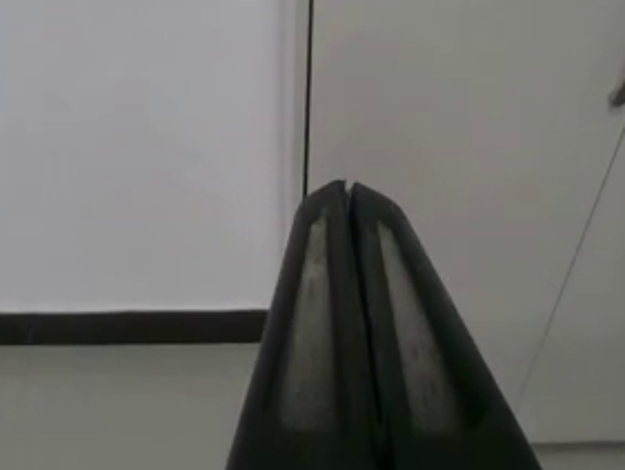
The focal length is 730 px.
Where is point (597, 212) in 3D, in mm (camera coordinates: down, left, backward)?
(-17, -216, -563)

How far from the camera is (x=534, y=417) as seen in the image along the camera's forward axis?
75.8 centimetres

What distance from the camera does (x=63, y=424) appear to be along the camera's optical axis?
2.968 feet

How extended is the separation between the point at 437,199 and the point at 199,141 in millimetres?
337

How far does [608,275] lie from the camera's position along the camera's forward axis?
0.611m

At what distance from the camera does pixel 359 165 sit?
0.509 meters

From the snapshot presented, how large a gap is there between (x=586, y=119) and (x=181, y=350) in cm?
65.7

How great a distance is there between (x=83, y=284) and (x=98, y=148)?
0.705 ft

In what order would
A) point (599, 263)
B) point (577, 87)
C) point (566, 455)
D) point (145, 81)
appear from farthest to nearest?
point (566, 455) → point (145, 81) → point (599, 263) → point (577, 87)

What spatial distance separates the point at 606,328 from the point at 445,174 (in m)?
0.251

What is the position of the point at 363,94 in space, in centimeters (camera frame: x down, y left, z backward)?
(-9.0, -3.2, -47.1)

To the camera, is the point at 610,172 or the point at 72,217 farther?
the point at 72,217

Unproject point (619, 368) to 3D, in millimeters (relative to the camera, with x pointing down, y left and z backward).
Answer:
(127, -291, -701)

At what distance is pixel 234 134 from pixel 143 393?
14.81 inches

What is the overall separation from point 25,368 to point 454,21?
761 millimetres

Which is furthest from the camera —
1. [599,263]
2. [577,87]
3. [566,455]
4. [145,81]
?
[566,455]

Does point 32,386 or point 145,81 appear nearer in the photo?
point 145,81

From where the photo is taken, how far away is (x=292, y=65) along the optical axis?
0.452 meters

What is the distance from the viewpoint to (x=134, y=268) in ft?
2.978

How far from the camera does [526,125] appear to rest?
0.501m

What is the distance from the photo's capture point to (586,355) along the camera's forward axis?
0.684m

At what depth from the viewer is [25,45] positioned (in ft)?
2.299

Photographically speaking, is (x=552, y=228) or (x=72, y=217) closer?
(x=552, y=228)
